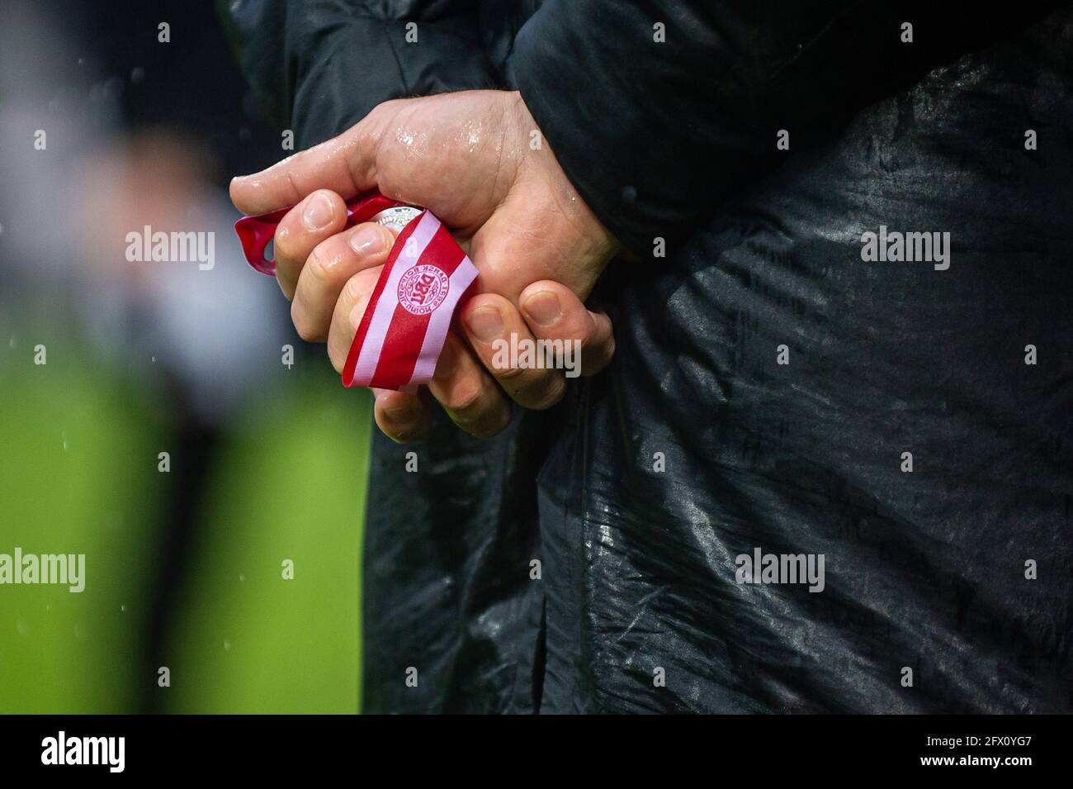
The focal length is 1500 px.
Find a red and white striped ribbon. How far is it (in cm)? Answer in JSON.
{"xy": [408, 308], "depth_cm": 61.1}
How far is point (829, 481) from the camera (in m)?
0.594
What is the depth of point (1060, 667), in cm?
58.8
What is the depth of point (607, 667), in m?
0.637
